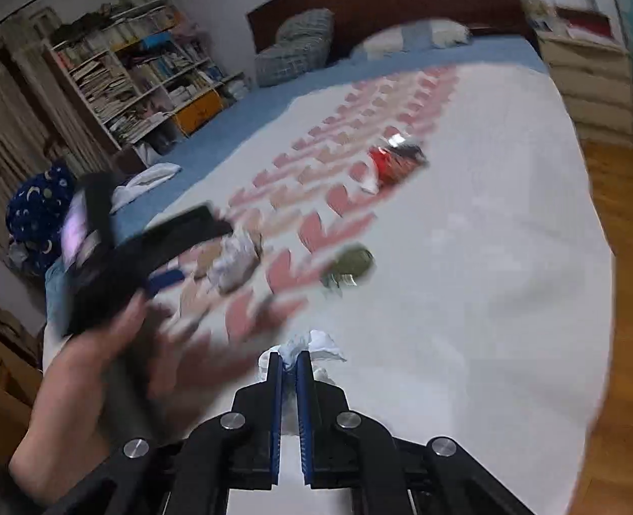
Does the spot at (x=396, y=32) lie beyond 200 centimeters of the camera? Yes or no? Answer: No
I'm trying to figure out if the spot at (x=121, y=146) or the spot at (x=450, y=390) is closer to the camera. Which? Answer: The spot at (x=450, y=390)
Work out which of the spot at (x=545, y=339) and the spot at (x=247, y=130) is closer to the camera. Answer: The spot at (x=545, y=339)
